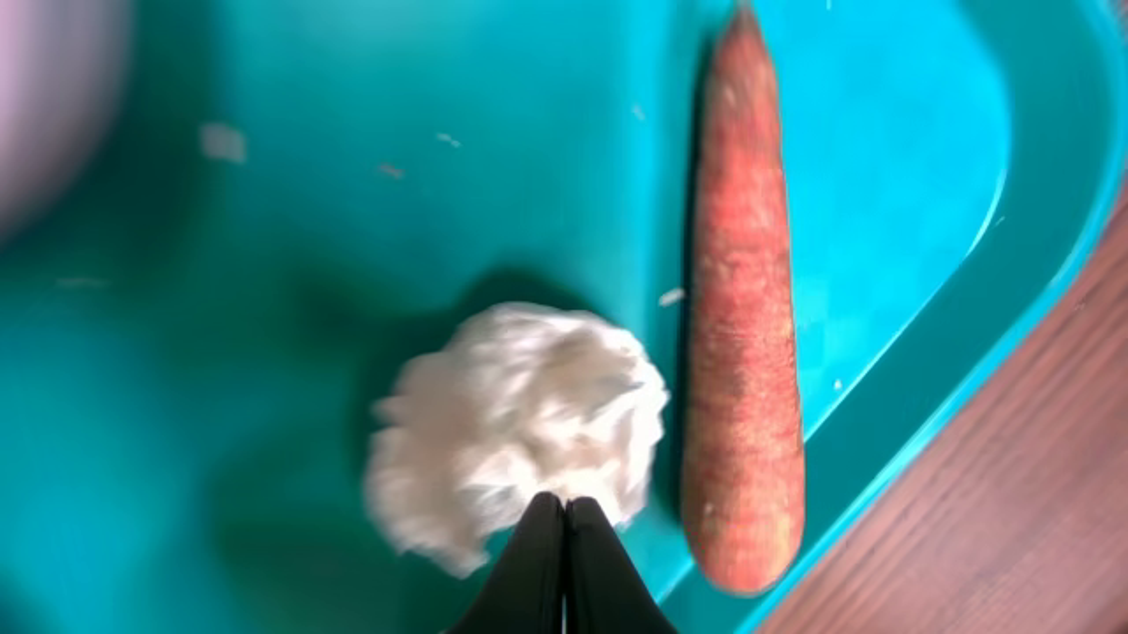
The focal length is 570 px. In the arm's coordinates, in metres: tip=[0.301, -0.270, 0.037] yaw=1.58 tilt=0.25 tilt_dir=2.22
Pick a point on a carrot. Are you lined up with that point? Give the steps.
Carrot: pixel (742, 467)
Spot straight below the gripper: (540, 456)
Gap right in the picture: about 0.042 m
Gap up in the picture: about -0.005 m
Picture right, in the arm's axes = (cos(yaw), sin(yaw)) = (cos(1.58), sin(1.58)) = (-0.009, 1.000)
Picture up, in the arm's axes = (-sin(yaw), cos(yaw)) = (-1.000, -0.009)
Move = gap right * picture right + gap up * picture up = 0.042 * (-0.009, 1.000) + (-0.005) * (-1.000, -0.009) = (0.005, 0.042) m
Target = tip + move = (0.301, -0.270) + (0.005, 0.042) = (0.306, -0.228) m
Distance to move = sqrt(0.005^2 + 0.042^2) = 0.042 m
Lined up (within 0.02 m)? 0.042 >= 0.02, so no
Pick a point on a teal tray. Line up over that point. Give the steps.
Teal tray: pixel (452, 178)
Spot straight below the gripper: (540, 456)
Gap right in the picture: about -0.016 m
Gap up in the picture: about 0.052 m
Picture right, in the arm's axes = (cos(yaw), sin(yaw)) = (cos(1.58), sin(1.58)) = (-0.009, 1.000)
Picture up, in the arm's axes = (-sin(yaw), cos(yaw)) = (-1.000, -0.009)
Move = gap right * picture right + gap up * picture up = -0.016 * (-0.009, 1.000) + 0.052 * (-1.000, -0.009) = (-0.052, -0.016) m
Target = tip + move = (0.301, -0.270) + (-0.052, -0.016) = (0.249, -0.286) m
Distance to move = sqrt((-0.052)^2 + (-0.016)^2) = 0.054 m
Lined up to begin with (within 0.02 m)? 0.054 >= 0.02, so no
